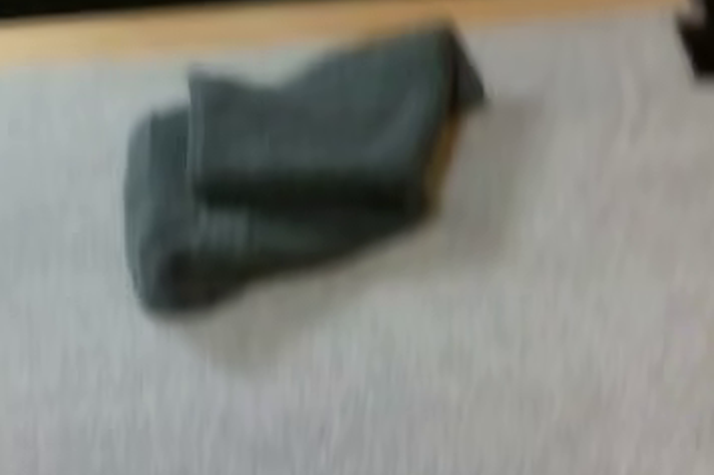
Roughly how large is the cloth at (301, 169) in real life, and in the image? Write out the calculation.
Real span ≈ 14.6 cm
Edge pixels: (124, 204), (435, 144)
Apparent span = √((435 − 124)² + (204 − 144)²) = 317 px
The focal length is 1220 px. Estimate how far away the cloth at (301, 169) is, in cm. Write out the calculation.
Distance from the camera = focal length × real span / apparent span = 1220 × 14.6 / 317 = 56.2 cm
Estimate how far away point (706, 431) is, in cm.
42.0
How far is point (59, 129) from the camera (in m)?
0.653
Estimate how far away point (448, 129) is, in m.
0.579
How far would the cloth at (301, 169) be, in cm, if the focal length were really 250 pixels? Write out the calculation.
Distance from the camera = focal length × real span / apparent span = 250 × 14.6 / 317 = 11.5 cm
